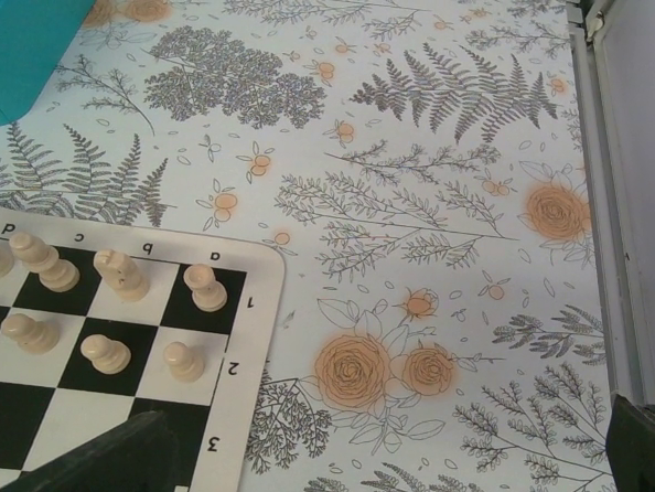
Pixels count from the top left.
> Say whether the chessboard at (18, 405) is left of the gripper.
Yes
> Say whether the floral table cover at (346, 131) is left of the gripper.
Yes
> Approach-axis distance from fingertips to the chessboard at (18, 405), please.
About 9.6 centimeters.
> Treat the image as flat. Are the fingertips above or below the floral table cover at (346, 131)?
Below.
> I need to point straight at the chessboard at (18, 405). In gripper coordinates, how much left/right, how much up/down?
18.2 centimeters to the left, then 8.2 centimeters down.
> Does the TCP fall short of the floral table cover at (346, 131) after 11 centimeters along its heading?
Yes
